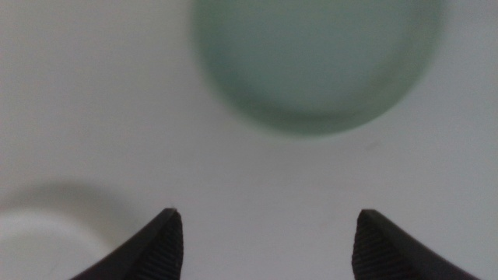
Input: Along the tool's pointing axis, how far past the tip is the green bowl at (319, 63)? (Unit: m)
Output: 0.189 metres.
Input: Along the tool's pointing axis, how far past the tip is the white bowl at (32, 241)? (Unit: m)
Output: 0.137 metres.
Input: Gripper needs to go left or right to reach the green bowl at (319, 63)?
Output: Right.
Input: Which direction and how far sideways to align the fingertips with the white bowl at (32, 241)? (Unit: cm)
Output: 18.1 centimetres to the left.
